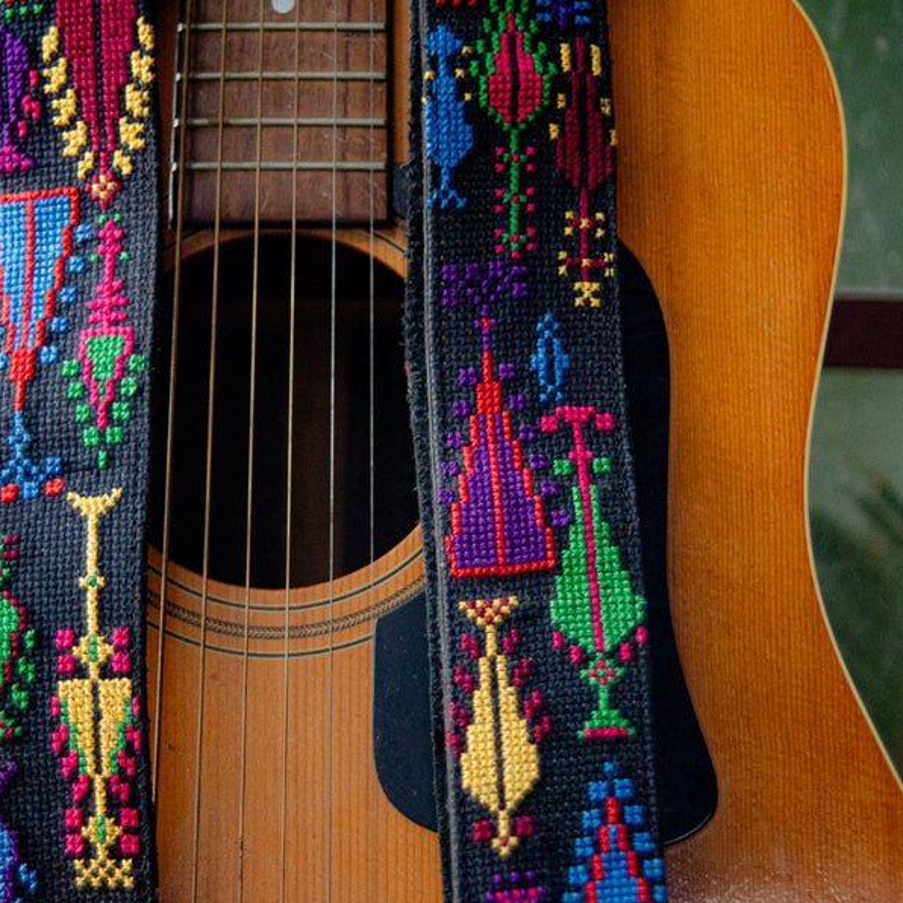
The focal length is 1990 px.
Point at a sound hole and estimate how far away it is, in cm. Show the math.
Location: (323, 435)
Opposite edges: (281, 587), (287, 235)
Size in the image = √((287 − 281)² + (587 − 235)²) = 352 px
Actual size ≈ 9.9 cm
Depth = focal length × actual size ÷ size in the image = 1990 × 9.9 ÷ 352 = 56.0 cm
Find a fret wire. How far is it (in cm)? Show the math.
Location: (287, 121)
Opposite edges: (173, 123), (384, 121)
Size in the image = √((384 − 173)² + (123 − 121)²) = 211 px
Actual size ≈ 5.6 cm
Depth = focal length × actual size ÷ size in the image = 1990 × 5.6 ÷ 211 = 52.8 cm
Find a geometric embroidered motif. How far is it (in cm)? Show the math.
Location: (99, 731)
Opposite edges: (90, 497), (102, 885)
Size in the image = √((102 − 90)² + (885 − 497)²) = 388 px
Actual size ≈ 9.3 cm
Depth = focal length × actual size ÷ size in the image = 1990 × 9.3 ÷ 388 = 47.7 cm
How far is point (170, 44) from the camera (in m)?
0.535
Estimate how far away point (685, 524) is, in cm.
49.5
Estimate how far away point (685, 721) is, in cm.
48.0
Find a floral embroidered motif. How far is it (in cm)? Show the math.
Location: (594, 584)
Opposite edges: (576, 408), (609, 738)
Size in the image = √((609 − 576)² + (738 − 408)²) = 332 px
Actual size ≈ 8.0 cm
Depth = focal length × actual size ÷ size in the image = 1990 × 8.0 ÷ 332 = 48.0 cm
